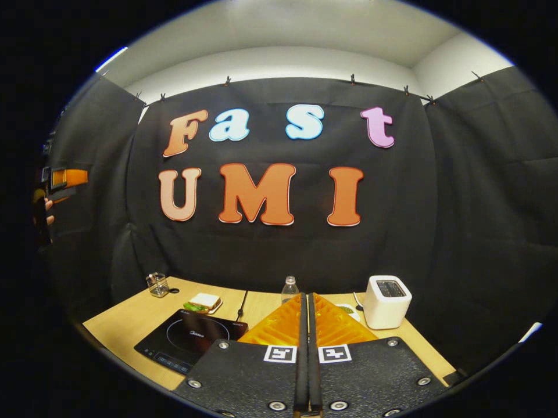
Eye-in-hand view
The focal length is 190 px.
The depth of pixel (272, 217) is 82.8 cm.
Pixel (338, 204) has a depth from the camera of 81.1 cm.
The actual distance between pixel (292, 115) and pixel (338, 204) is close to 55.3 cm.
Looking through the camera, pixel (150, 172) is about 89.3 cm away.
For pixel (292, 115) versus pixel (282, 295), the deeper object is pixel (292, 115).
